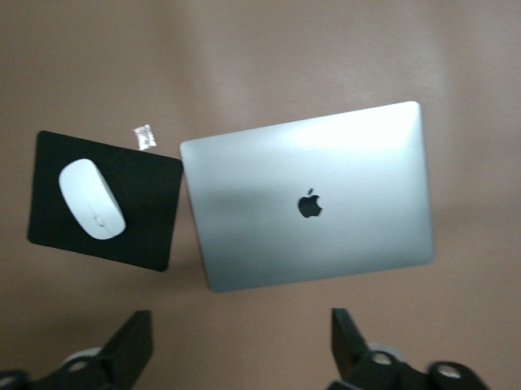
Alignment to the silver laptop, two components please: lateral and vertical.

Right 81 mm; up 40 mm

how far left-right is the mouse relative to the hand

Left 220 mm

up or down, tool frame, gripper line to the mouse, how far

Up 44 mm

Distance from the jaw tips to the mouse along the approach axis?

251 mm

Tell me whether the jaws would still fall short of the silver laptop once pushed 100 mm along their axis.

Yes

